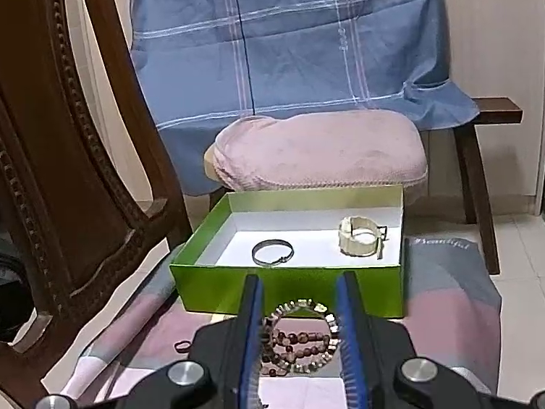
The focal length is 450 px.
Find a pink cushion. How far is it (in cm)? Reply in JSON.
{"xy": [352, 147], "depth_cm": 78.5}
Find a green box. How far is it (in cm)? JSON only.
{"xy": [210, 268], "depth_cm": 50.2}
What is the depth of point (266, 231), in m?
0.693
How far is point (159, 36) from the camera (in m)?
1.270
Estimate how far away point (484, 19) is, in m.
1.193
